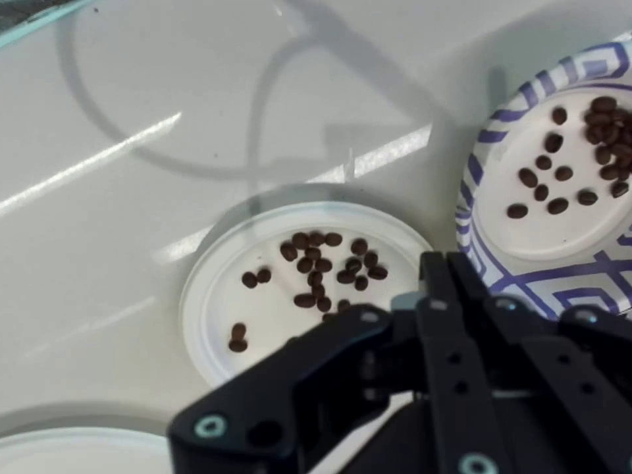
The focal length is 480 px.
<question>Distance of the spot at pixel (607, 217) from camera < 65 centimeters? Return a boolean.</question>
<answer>True</answer>
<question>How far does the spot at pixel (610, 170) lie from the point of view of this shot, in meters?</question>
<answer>0.248 meters.</answer>
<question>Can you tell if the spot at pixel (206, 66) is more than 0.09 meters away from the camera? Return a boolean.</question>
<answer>True</answer>
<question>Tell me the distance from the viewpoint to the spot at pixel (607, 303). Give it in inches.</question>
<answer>10.1 inches.</answer>
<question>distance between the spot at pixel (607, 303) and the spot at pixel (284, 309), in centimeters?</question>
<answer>18.1 centimeters.</answer>
